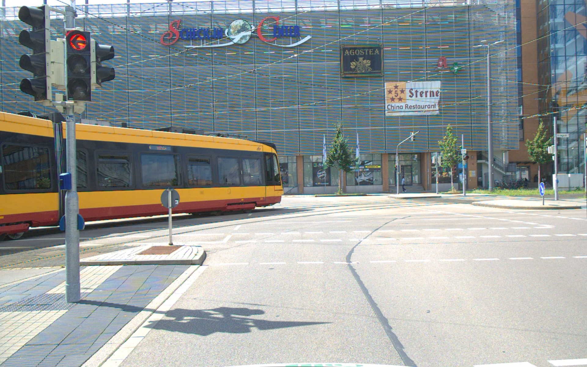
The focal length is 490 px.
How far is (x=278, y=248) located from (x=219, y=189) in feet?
35.4

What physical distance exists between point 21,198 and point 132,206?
168 inches

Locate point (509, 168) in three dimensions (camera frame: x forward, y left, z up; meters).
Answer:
(64.49, -27.58, 1.53)

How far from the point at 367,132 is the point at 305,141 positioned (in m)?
7.84

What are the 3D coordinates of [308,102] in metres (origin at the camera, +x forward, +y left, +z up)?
(61.85, -1.29, 9.33)

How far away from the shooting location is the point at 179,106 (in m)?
62.2

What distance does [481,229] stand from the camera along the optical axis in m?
14.1

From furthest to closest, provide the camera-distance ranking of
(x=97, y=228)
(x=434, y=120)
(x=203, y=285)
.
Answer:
(x=434, y=120), (x=97, y=228), (x=203, y=285)

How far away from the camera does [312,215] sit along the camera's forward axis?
2005cm

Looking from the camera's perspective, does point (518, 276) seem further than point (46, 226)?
No

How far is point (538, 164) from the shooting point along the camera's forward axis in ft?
220

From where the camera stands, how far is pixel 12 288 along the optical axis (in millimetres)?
6972

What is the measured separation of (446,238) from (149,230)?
8.89 metres

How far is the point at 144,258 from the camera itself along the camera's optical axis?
888cm

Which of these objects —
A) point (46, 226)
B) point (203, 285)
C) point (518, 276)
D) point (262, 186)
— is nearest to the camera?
point (203, 285)

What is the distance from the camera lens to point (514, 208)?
21.9 metres

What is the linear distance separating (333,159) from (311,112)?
11.0 m

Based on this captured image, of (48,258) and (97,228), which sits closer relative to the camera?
(48,258)

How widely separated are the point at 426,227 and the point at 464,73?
169ft

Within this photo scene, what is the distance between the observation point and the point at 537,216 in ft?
59.8

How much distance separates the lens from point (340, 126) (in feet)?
176

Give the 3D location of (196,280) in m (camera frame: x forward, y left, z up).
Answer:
(7.50, 1.54, -1.45)

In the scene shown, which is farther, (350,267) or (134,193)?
(134,193)
